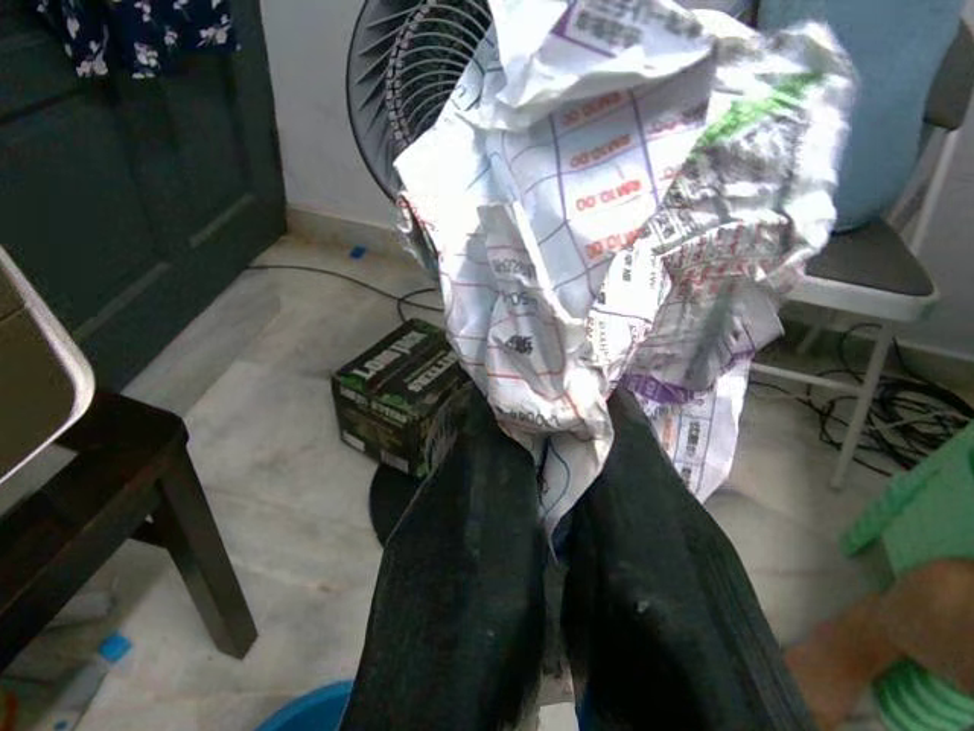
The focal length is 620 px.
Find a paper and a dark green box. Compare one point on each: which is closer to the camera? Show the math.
Paper: at (620, 178), depth ≈ 6.4 cm
Dark green box: at (390, 392), depth ≈ 96.6 cm
Comparison: 6.4 < 96.6
Closer to the camera: paper
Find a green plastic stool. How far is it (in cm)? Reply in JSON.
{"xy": [921, 521], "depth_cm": 84.7}
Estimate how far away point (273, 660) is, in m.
0.816
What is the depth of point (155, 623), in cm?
83.6
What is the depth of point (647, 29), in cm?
6.2
